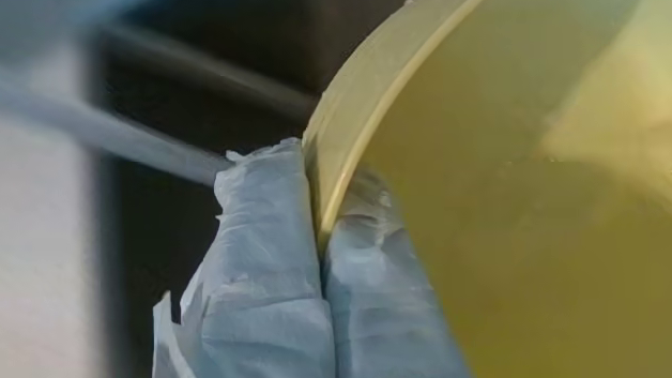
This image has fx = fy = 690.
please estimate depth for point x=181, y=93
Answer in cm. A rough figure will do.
Around 41 cm.
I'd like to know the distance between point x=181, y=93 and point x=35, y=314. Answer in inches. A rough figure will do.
Around 6 in.
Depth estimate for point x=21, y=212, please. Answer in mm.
Around 370 mm.
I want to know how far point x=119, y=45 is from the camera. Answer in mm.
Around 376 mm.
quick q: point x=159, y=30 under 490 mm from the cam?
Yes.
